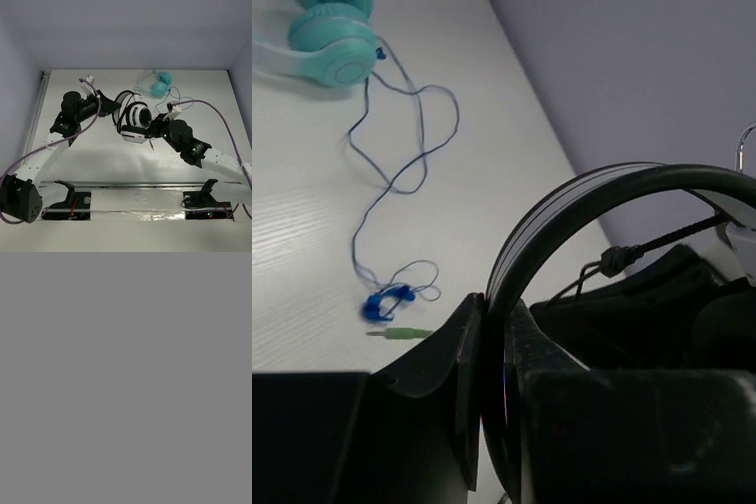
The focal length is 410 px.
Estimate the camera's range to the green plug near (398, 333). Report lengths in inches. 16.6 inches
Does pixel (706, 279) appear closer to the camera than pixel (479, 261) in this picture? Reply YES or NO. YES
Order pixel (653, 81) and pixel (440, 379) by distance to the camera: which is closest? pixel (440, 379)
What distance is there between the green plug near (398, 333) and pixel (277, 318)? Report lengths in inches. 4.5 inches
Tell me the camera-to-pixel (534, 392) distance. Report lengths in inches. 1.3 inches
